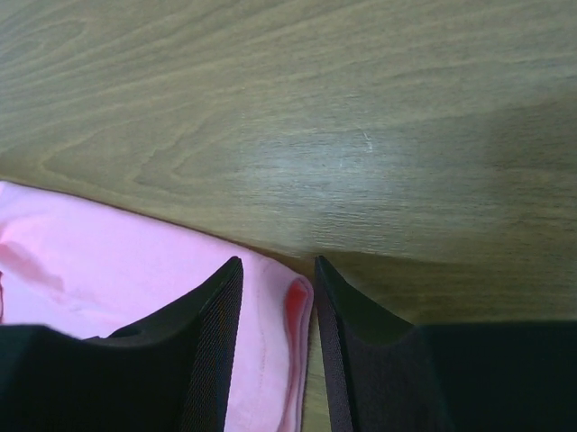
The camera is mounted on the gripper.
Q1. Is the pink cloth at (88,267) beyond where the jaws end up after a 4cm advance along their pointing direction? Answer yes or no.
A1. yes

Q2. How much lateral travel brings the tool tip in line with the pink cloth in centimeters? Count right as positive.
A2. -15.1

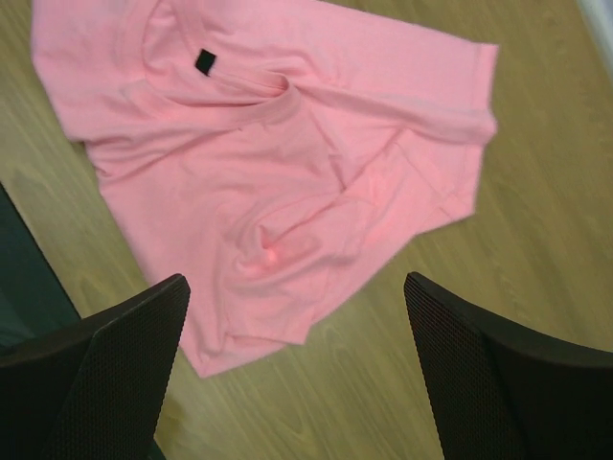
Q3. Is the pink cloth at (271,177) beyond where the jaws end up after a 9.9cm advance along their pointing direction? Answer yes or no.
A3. yes

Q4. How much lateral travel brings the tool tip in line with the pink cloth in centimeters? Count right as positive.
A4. -3.0

